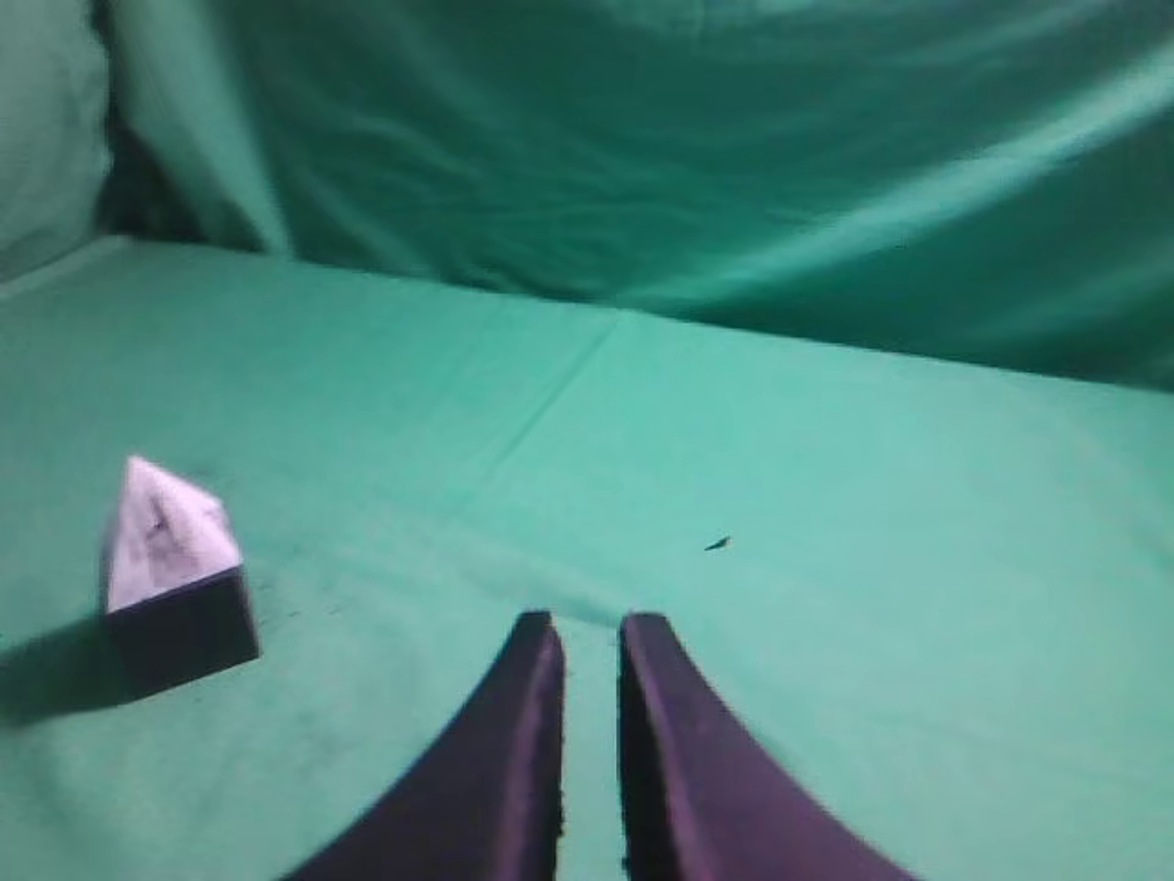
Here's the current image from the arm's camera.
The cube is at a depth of 43.9 cm.
